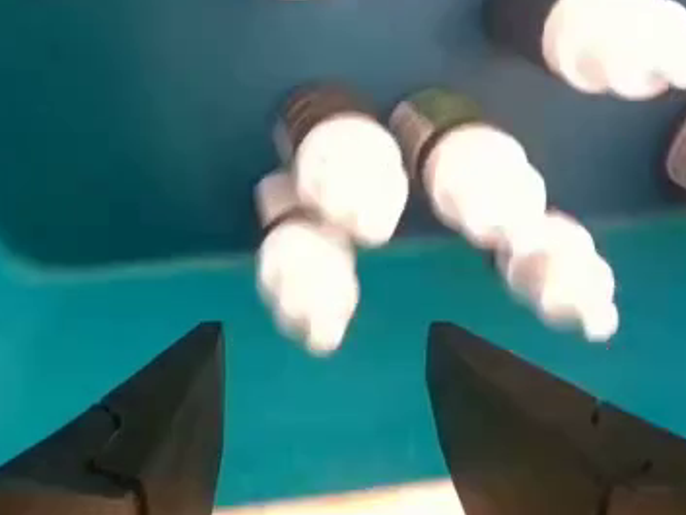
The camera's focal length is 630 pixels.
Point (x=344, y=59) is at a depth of 0.13 meters.
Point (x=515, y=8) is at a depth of 0.12 meters.
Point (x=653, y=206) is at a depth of 0.17 meters.
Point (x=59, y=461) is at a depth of 0.06 meters.
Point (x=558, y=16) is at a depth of 0.11 meters.
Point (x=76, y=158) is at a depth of 0.13 meters.
